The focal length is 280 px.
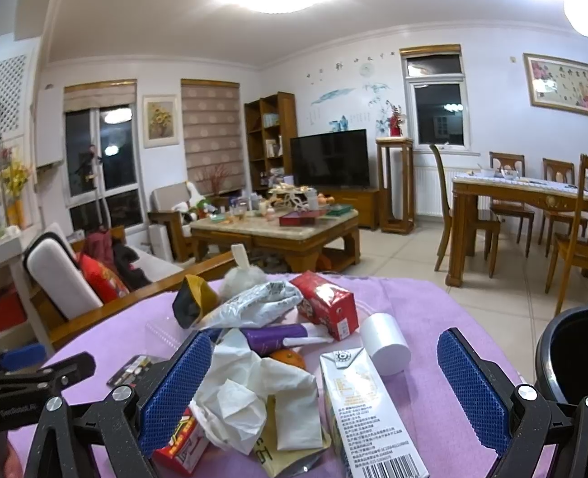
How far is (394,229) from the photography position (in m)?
3.10

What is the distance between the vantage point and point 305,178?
3.91m

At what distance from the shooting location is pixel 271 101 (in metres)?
3.99

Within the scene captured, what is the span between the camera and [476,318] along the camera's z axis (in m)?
1.35

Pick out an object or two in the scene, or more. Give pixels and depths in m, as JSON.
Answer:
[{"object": "silver bag", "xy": [256, 304], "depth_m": 0.238}, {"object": "white roll", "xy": [385, 343], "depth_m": 0.214}, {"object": "purple tube", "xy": [283, 336], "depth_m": 0.240}, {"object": "white milk carton", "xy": [369, 426], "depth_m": 0.129}, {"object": "red box", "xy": [328, 304], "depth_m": 0.272}]

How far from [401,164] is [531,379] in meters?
2.81

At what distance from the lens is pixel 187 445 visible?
0.472 feet

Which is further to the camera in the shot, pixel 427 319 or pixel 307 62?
pixel 307 62

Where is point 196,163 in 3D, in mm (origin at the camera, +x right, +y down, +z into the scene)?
(-1419, -1095, 3781)

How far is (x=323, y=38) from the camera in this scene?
3.29m

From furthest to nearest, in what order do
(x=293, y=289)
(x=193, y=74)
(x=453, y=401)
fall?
(x=193, y=74) > (x=293, y=289) > (x=453, y=401)

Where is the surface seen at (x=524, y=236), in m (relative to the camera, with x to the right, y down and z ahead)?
(2.650, -0.077, 2.426)

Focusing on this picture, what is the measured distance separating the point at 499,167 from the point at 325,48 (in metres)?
2.92

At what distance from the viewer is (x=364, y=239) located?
9.836 feet

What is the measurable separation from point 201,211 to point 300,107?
2259 millimetres

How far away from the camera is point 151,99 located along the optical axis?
3.09 meters

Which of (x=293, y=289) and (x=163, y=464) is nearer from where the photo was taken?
(x=163, y=464)

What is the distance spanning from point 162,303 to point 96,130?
349.2 centimetres
